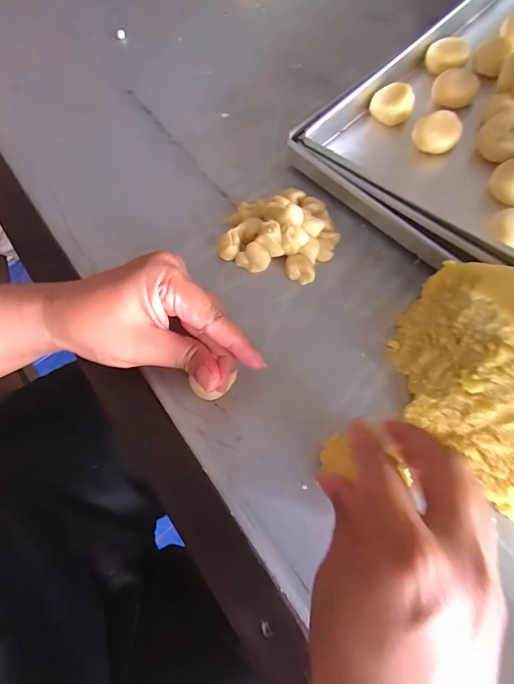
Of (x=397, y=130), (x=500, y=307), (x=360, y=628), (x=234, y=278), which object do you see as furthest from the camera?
(x=397, y=130)

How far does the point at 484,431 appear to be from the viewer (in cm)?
23.5

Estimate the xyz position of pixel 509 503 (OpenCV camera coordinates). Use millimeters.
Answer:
(161, 103, 236)

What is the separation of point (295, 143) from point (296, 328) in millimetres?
177

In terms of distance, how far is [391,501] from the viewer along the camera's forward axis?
16.5 centimetres

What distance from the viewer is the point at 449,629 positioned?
0.459 feet

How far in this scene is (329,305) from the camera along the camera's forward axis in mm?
311

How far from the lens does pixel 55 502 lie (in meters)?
0.339

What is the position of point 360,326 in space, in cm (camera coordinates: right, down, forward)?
(8.5, -1.3, 30.2)

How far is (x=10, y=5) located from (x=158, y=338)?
1.954 ft

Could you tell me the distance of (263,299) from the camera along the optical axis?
0.317 metres

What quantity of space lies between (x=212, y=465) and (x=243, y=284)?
0.497ft

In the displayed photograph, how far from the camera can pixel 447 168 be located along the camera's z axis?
0.338 metres

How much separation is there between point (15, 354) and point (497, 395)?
31.2 cm

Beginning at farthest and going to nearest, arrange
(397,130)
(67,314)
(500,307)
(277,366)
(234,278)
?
1. (397,130)
2. (234,278)
3. (277,366)
4. (67,314)
5. (500,307)

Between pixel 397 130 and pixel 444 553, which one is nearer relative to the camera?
pixel 444 553

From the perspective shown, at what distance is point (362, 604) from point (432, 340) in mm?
181

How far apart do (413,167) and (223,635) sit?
0.468 m

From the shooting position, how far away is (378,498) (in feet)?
0.556

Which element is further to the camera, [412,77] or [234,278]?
[412,77]

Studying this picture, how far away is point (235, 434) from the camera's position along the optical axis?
274mm

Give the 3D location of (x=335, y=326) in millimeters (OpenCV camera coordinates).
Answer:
(65, -12, 303)

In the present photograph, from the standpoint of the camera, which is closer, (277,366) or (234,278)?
(277,366)
